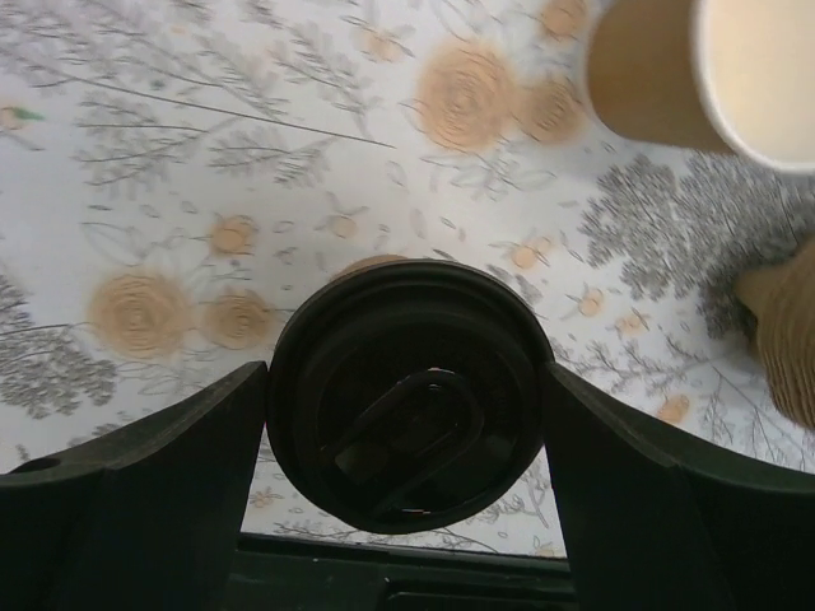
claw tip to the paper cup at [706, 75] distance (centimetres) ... 12.3
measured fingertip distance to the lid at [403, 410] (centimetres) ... 1.4
